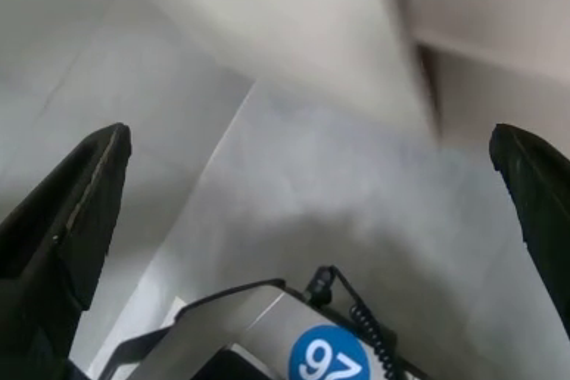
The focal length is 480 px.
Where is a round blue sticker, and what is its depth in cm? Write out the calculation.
Location: (330, 376)
Edge pixels: (289, 364), (367, 364)
Size in pixels = 367 - 289 = 78 px
True size ~ 9.3 cm
Distance from the camera = focal length * true size / size in pixels = 480 * 9.3 / 78 = 57.2 cm
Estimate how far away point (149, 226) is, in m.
0.94
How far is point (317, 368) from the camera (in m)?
0.55
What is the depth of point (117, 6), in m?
0.69
